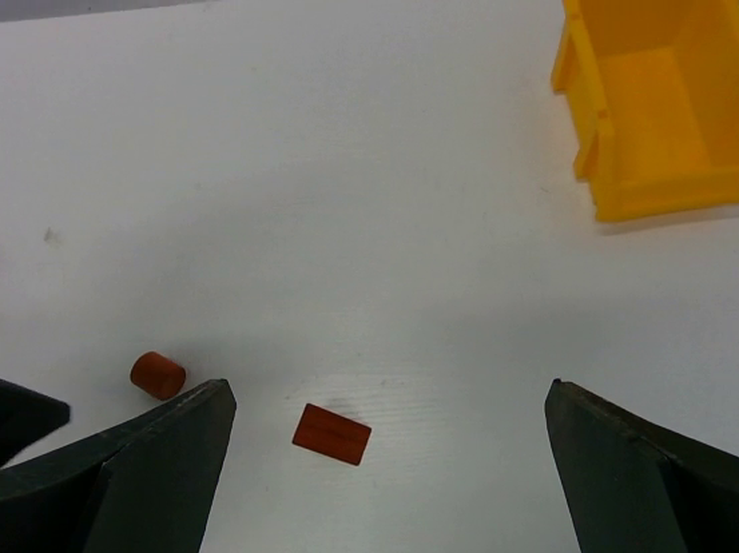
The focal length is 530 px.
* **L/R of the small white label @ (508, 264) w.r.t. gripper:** no small white label visible
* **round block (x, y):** (158, 374)
